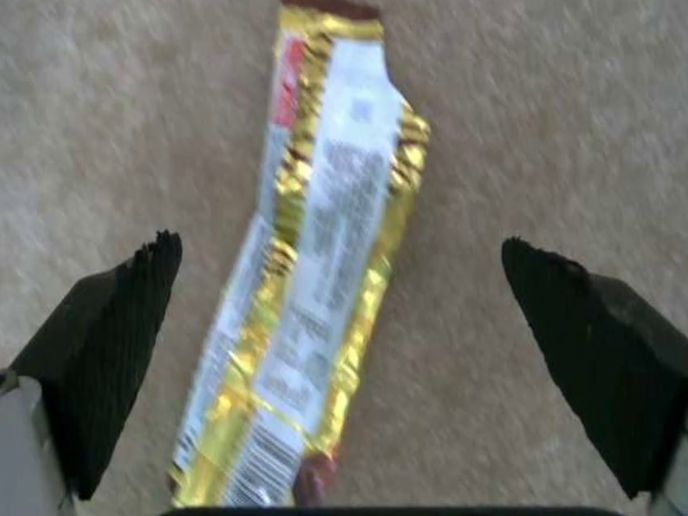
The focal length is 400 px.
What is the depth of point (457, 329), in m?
0.199
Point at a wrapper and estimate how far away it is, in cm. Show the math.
Pixel: (312, 282)
Edges: (242, 247), (389, 282)
Size in pixels = √((389 - 242)² + (282 - 247)²) = 151 px
True size ≈ 7.4 cm
Depth = focal length · true size / size in pixels = 400 · 7.4 / 151 = 19.6 cm
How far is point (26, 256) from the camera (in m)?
0.216
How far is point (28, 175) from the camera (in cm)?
21.7
